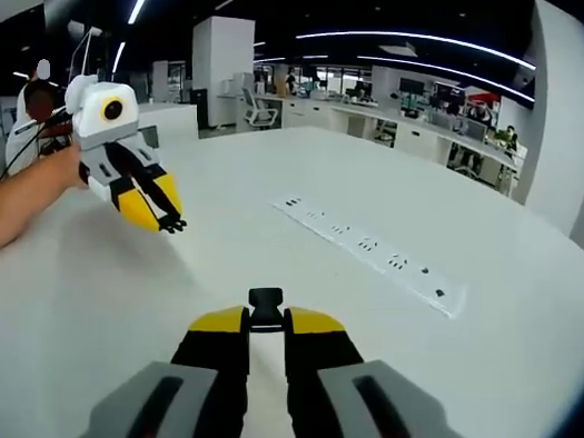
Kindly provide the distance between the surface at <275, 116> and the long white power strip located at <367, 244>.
The distance is about 316.8 centimeters.

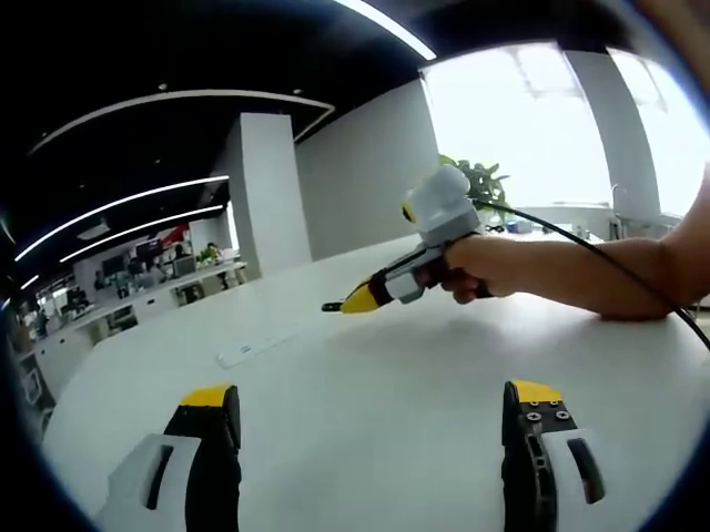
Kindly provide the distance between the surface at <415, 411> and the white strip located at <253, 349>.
The distance is about 23.6 centimeters.

